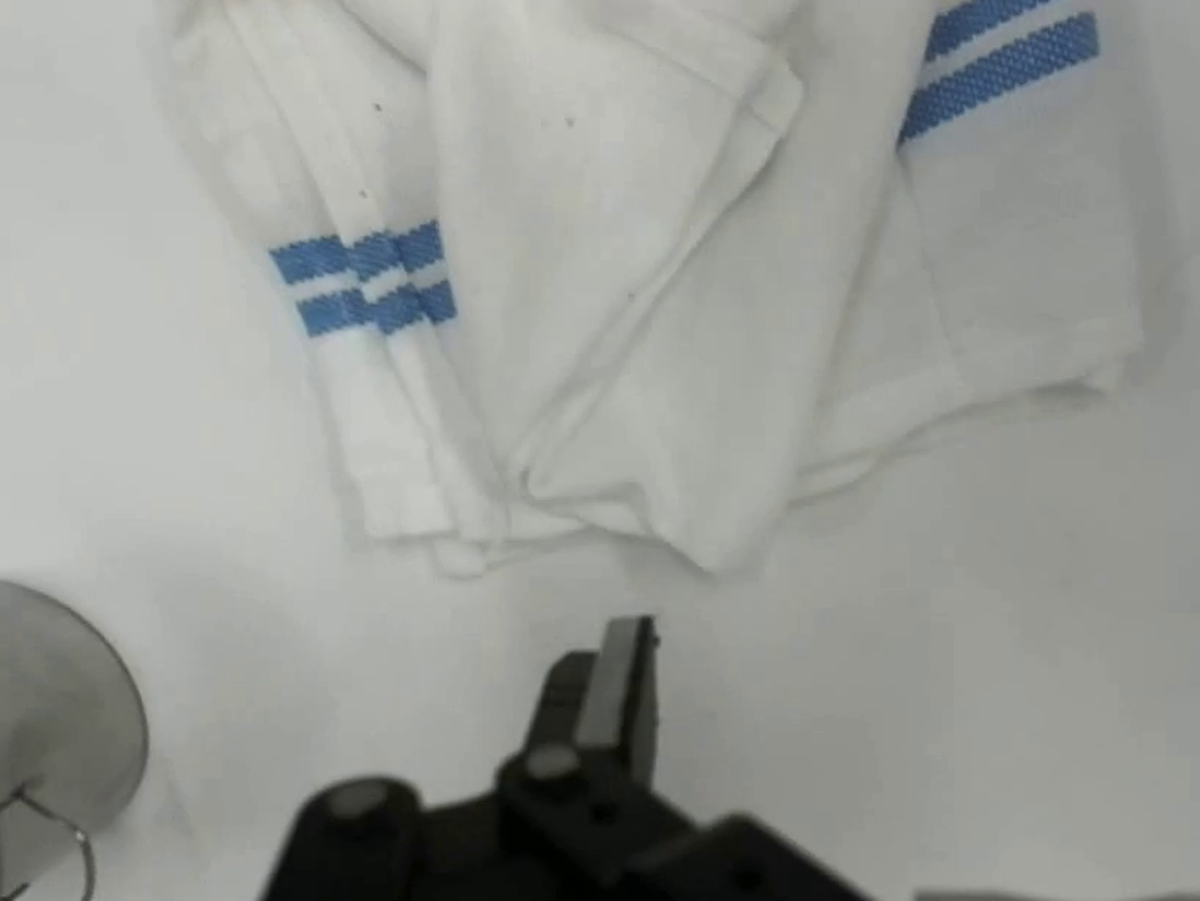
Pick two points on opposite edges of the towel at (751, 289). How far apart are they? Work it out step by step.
Actual span ~ 22.3 cm
Opposite edges: (280, 289), (1144, 289)
Apparent span = 1144 - 280 = 864 px
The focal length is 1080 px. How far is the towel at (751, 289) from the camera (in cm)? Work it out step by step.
Distance from the camera = focal length * actual span / apparent span = 1080 * 22.3 / 864 = 27.9 cm
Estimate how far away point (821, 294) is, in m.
0.276
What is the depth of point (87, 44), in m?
0.281
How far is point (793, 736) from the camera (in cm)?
31.5
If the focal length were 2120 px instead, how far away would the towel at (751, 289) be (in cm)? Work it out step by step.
Distance from the camera = focal length * actual span / apparent span = 2120 * 22.3 / 864 = 54.7 cm
